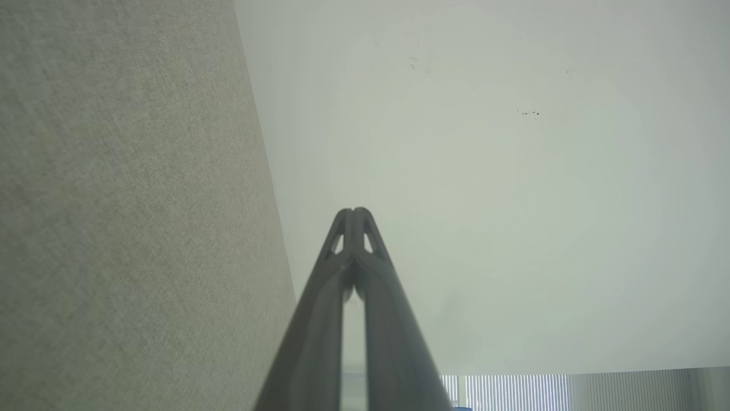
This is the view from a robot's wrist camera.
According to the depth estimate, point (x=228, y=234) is 11.0 inches from the camera.
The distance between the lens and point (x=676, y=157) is 22.0 inches.
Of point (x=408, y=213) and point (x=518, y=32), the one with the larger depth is point (x=408, y=213).
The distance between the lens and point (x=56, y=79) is 4.8 inches.
